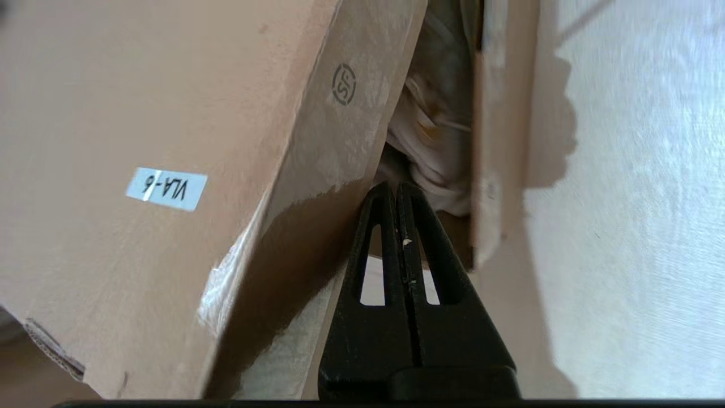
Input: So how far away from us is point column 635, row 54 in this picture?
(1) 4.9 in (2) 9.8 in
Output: (2) 9.8 in
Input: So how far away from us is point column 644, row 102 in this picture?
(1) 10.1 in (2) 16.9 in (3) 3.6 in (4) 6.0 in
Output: (1) 10.1 in
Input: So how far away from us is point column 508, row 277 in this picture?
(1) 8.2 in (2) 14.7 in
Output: (2) 14.7 in
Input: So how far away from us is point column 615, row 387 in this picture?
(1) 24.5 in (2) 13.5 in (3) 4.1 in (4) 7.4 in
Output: (2) 13.5 in
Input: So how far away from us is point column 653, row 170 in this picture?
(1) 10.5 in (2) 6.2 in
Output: (1) 10.5 in
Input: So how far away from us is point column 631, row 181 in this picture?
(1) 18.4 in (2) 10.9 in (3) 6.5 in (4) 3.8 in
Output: (2) 10.9 in
